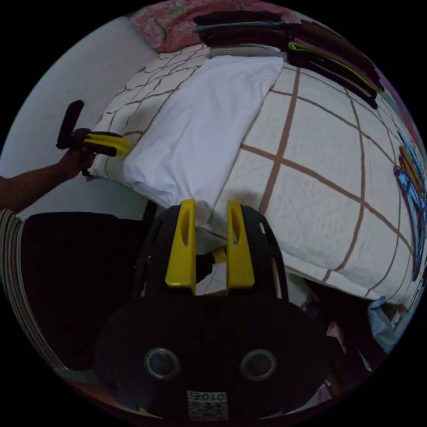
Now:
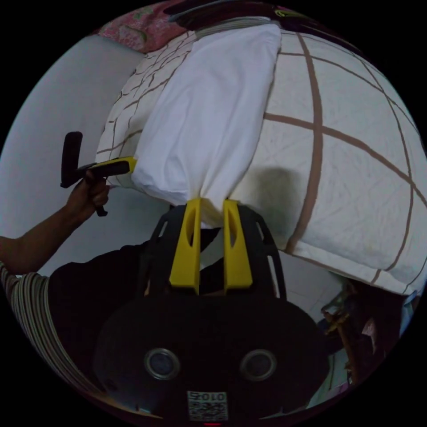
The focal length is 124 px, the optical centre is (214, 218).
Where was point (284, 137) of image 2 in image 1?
[251, 163]
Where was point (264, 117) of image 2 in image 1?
[240, 147]
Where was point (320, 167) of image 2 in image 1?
[273, 187]
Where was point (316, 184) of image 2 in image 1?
[268, 199]
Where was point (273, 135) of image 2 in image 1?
[243, 161]
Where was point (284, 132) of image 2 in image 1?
[252, 160]
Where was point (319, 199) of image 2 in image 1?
[269, 209]
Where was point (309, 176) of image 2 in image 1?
[264, 192]
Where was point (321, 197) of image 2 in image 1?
[271, 207]
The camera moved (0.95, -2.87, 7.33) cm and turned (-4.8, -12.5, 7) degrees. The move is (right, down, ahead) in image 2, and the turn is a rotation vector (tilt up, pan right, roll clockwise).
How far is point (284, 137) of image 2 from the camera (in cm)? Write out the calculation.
Match in image 1: (251, 163)
Lens distortion: too large to triangulate
Depth ≈ 16.1 cm
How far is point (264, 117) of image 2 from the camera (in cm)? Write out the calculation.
Match in image 1: (240, 147)
Lens distortion: too large to triangulate
Depth ≈ 16.8 cm
